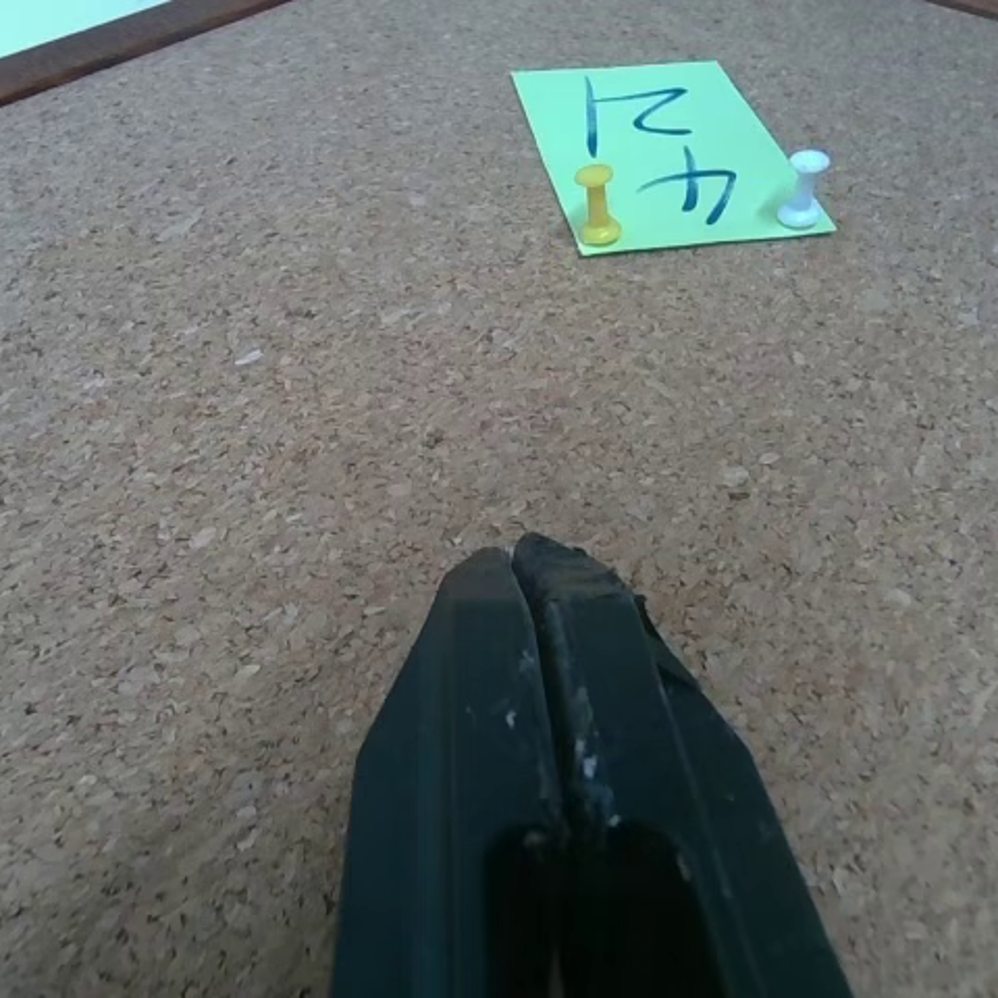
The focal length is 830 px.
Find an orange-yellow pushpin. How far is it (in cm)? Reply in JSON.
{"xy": [599, 204], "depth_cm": 15.1}
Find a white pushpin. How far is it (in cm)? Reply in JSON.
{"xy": [801, 192], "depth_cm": 15.4}
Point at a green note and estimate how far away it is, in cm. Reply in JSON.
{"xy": [672, 152], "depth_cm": 17.6}
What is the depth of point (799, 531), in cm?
11.4
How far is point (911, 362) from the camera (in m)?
0.135
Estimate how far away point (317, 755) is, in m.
0.094
